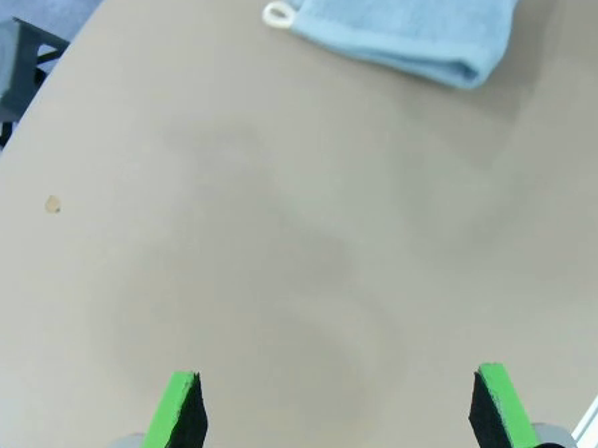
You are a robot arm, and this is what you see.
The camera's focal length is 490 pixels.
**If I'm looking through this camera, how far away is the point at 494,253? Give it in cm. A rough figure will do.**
35 cm

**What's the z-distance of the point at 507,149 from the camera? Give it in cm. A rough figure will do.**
36 cm

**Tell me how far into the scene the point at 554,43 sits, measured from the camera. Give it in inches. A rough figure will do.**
14 in

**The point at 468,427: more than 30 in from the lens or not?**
No

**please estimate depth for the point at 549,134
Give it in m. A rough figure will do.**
0.36 m

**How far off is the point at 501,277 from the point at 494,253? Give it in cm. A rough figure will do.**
2 cm

